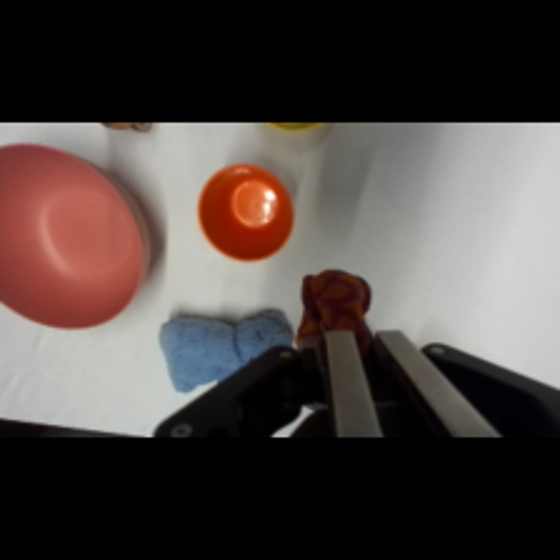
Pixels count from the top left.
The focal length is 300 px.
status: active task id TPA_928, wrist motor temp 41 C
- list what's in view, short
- pink bowl, orange cup, blue cloth, dark red patterned item, gripper, part of a yellow round item, small brown item at top edge
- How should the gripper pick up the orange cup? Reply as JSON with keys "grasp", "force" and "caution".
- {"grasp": "pinch the rim, one finger inside and one outside", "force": "light", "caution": "come down straight so it doesn't tip"}
- From this vantage point, how far off is the pink bowl seen at (66, 233) (m)? Answer in JSON.
- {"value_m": 0.328}
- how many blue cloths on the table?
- one
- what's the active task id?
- TPA_928
- Please tell me the depth of the point at (528, 321) as seen from the camera. In m, please. Answer in JSON.
- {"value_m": 0.349}
